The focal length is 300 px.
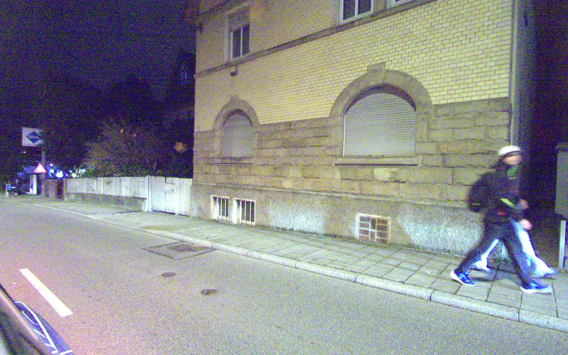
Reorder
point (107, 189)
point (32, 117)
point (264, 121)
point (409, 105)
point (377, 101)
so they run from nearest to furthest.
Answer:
point (409, 105) → point (377, 101) → point (264, 121) → point (107, 189) → point (32, 117)

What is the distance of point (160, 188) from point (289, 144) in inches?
283

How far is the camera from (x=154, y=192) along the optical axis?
1297 centimetres

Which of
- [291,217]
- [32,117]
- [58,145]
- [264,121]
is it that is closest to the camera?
[291,217]

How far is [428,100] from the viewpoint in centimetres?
572

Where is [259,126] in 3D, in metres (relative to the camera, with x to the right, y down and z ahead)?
(-0.70, -1.42, 8.67)

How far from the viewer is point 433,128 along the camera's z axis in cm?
577

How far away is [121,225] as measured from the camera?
32.6 feet

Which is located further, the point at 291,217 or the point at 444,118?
the point at 291,217

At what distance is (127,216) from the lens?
11.8m

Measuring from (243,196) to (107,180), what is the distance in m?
11.1

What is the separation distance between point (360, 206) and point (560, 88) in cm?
1775

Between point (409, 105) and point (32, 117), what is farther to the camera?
point (32, 117)

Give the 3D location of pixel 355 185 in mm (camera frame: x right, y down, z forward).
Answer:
(1581, 166, 6680)

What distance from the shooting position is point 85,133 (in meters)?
29.4

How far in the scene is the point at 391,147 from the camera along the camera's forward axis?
6.44m

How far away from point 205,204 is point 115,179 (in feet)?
26.4

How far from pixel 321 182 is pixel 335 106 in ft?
5.74

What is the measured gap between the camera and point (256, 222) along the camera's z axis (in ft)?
28.7

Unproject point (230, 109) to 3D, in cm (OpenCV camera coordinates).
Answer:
(-169, -209, 959)

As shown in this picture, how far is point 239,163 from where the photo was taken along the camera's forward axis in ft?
30.4

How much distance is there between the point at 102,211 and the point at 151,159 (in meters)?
4.62

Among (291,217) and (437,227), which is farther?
(291,217)
